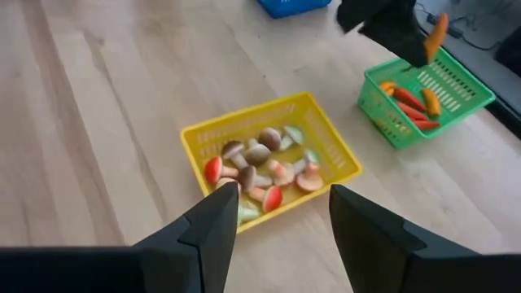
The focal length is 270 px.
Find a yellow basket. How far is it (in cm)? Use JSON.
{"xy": [295, 111], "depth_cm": 31.1}
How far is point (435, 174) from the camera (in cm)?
34.1
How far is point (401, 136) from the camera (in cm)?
32.9
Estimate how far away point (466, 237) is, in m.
0.304
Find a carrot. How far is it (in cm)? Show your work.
Location: (402, 94)
Endpoints: (394, 90), (426, 108)
Apparent span = sqrt((426 - 394)^2 + (108 - 90)^2) = 37 px
Actual span: about 5.2 cm
Distance = focal length * actual span / apparent span = 270 * 5.2 / 37 = 37.9 cm
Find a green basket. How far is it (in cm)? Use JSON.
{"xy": [464, 94], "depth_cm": 37.1}
